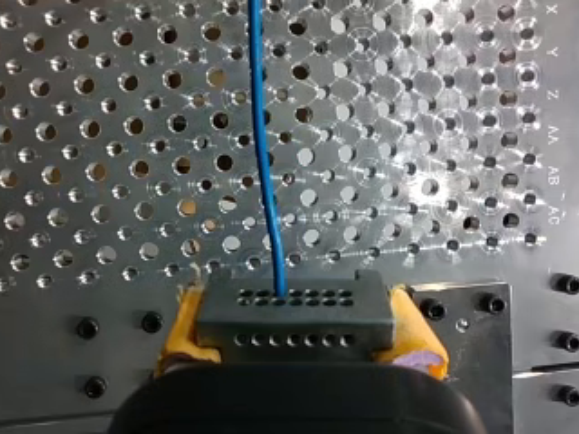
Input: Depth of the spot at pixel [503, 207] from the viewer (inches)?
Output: Maybe 10.8 inches.
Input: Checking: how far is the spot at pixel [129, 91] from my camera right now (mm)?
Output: Approximately 254 millimetres.
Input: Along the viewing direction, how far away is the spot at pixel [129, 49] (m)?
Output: That's 0.252 metres.
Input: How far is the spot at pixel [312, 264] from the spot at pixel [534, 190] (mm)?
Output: 117 millimetres or so.
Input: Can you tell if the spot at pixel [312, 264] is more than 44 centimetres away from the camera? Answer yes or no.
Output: no
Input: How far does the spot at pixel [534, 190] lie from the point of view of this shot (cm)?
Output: Close to 27.4 centimetres.
